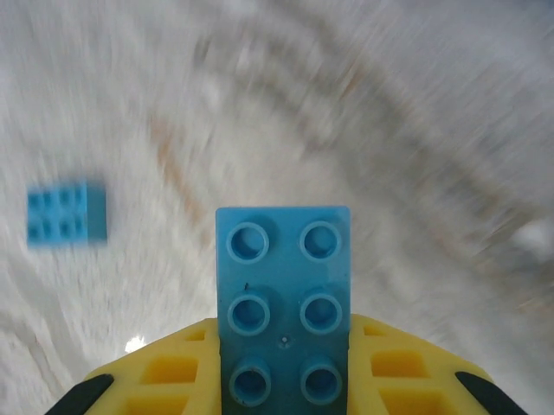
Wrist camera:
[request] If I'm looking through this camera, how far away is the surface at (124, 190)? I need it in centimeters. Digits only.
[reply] 19.3
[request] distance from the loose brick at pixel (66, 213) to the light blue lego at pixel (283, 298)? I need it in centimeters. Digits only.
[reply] 14.6
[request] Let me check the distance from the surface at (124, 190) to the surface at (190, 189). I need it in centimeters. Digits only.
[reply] 3.9
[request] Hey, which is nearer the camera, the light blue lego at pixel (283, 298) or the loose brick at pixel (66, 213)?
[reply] light blue lego
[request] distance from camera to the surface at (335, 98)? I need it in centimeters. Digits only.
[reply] 19.9
